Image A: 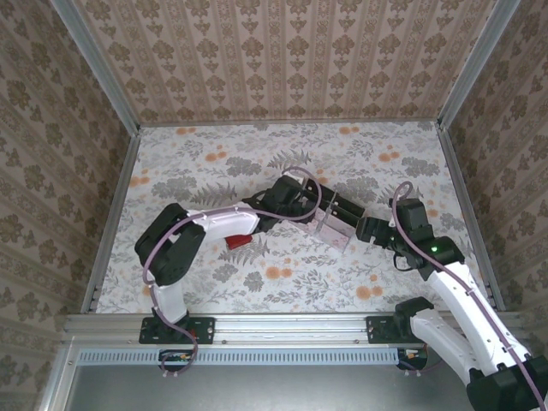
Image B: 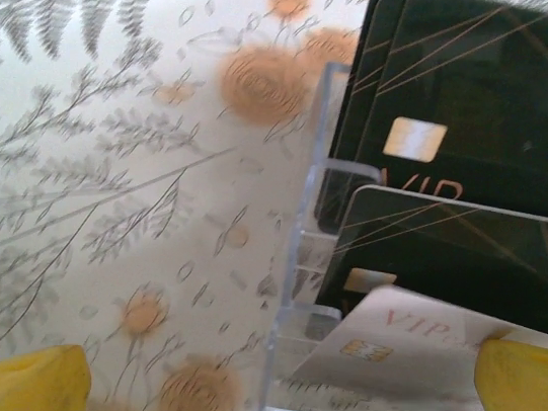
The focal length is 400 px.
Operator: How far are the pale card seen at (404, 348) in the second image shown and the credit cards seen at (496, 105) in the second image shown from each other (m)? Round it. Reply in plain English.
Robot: The direct distance between the pale card seen at (404, 348) in the second image shown and the credit cards seen at (496, 105) in the second image shown works out to 0.06 metres.
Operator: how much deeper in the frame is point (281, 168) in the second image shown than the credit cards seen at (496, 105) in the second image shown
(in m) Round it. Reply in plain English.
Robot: Depth-wise, point (281, 168) in the second image shown exceeds the credit cards seen at (496, 105) in the second image shown by 0.10 metres.
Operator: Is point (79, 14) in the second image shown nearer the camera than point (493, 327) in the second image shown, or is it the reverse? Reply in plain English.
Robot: Looking at point (79, 14) in the second image shown and point (493, 327) in the second image shown, what sits nearer the lens is point (493, 327) in the second image shown.
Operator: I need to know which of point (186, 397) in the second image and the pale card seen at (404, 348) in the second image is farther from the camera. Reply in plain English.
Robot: As for point (186, 397) in the second image and the pale card seen at (404, 348) in the second image, the farther away is point (186, 397) in the second image.
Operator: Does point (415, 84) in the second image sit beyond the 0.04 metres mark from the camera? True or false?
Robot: true
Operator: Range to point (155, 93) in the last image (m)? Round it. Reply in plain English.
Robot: As far as I can tell, point (155, 93) in the last image is 0.19 metres from the camera.
